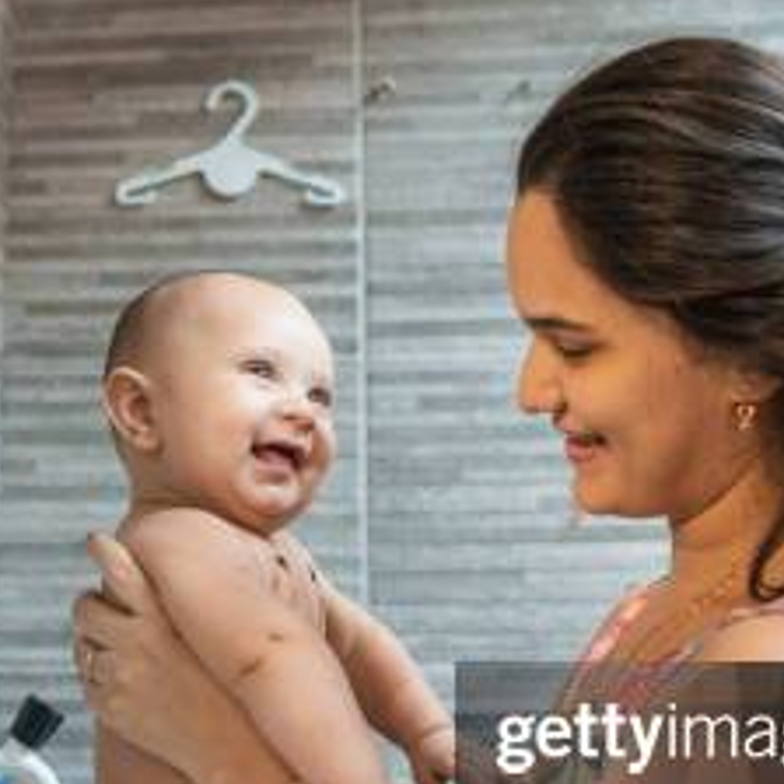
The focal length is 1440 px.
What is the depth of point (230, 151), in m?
1.797
